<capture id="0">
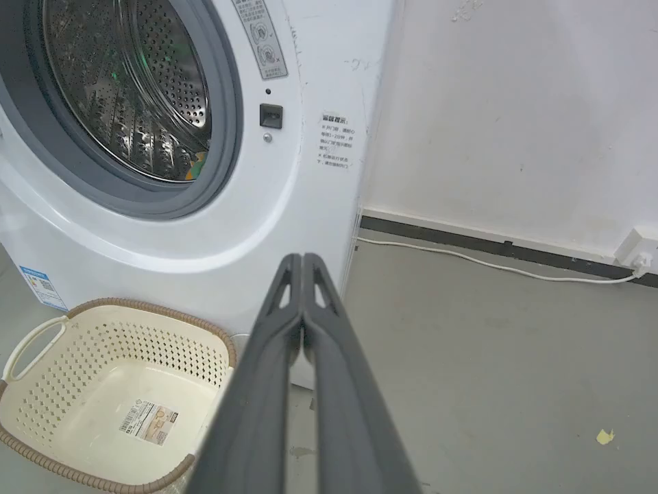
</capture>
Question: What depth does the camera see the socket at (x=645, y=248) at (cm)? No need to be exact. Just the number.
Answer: 84

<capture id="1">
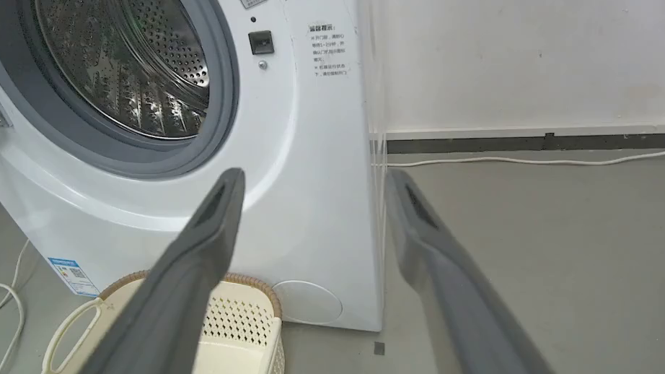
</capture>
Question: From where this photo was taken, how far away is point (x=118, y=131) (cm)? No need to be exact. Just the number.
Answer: 52

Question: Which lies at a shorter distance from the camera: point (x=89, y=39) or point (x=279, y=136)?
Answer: point (x=279, y=136)

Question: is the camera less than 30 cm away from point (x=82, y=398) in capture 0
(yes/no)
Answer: No

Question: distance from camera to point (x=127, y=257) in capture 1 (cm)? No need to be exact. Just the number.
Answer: 56

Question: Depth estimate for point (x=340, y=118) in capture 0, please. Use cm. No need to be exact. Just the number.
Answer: 29

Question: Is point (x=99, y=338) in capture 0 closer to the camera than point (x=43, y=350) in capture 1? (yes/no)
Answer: Yes

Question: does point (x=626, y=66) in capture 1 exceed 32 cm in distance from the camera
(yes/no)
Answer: Yes

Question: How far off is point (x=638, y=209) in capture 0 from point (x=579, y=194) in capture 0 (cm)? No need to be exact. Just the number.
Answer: 14

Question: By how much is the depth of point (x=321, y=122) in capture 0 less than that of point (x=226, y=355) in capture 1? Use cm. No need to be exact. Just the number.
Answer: 29

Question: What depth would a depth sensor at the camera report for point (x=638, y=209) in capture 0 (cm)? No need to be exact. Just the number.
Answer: 82

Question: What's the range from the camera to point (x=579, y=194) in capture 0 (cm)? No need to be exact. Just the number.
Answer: 82

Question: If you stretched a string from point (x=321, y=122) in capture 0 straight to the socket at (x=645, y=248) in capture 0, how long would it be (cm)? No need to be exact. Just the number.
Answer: 94

